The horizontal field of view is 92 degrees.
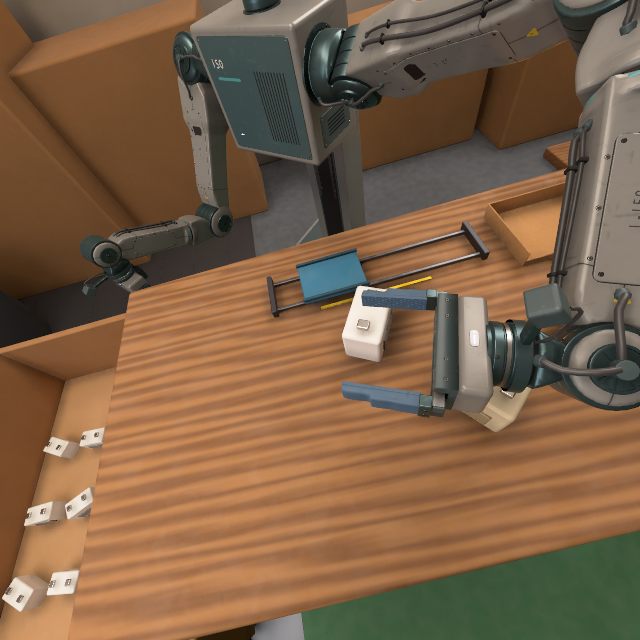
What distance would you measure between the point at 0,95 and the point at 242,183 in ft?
3.29

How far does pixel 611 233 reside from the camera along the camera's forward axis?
253 millimetres

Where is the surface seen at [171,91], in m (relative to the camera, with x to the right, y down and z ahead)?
(-0.677, -1.042, 1.392)

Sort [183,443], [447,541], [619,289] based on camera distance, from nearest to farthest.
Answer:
1. [619,289]
2. [447,541]
3. [183,443]

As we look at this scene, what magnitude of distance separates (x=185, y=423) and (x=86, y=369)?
132.8 centimetres

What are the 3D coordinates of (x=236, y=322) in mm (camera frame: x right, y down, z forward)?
(-162, 5, 591)

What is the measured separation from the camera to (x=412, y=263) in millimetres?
591

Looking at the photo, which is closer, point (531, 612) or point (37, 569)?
point (531, 612)

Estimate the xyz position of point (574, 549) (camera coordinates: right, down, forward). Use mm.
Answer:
(755, 681, 906)

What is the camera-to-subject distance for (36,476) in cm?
126.5

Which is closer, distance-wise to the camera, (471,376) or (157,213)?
(471,376)

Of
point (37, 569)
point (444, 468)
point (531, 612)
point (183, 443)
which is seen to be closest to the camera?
point (444, 468)

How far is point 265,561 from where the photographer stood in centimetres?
38.5

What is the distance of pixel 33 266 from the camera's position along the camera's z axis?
1.79m

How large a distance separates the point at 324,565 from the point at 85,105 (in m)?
1.93

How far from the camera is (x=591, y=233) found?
259 mm

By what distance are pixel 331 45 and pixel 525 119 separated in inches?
71.63

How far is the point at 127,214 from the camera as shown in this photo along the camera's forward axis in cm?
182.2

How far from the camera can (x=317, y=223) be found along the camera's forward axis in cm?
147.4

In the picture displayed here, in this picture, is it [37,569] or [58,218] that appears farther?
[58,218]

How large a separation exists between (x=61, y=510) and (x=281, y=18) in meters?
1.69

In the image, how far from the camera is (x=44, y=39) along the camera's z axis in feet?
4.84

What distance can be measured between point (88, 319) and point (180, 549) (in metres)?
1.80
